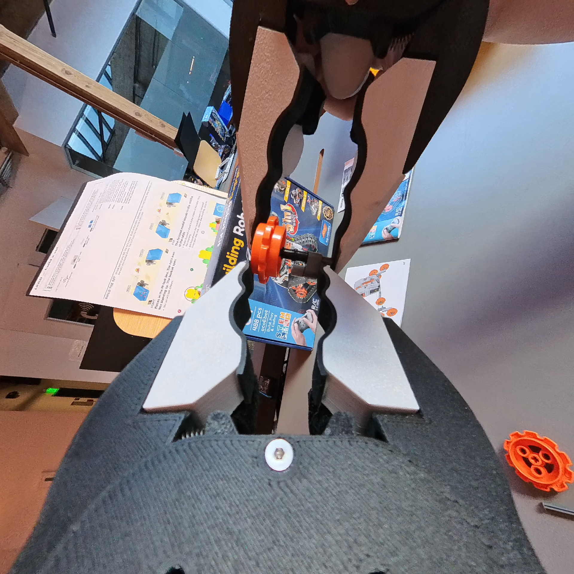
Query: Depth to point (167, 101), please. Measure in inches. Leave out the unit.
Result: 164.3
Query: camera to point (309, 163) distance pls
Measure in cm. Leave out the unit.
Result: 72.2
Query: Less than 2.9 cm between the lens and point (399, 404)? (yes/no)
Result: no
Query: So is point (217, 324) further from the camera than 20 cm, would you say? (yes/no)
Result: no
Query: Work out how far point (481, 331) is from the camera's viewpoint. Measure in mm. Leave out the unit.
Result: 259
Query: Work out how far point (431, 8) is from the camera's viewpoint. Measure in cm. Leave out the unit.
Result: 8.7
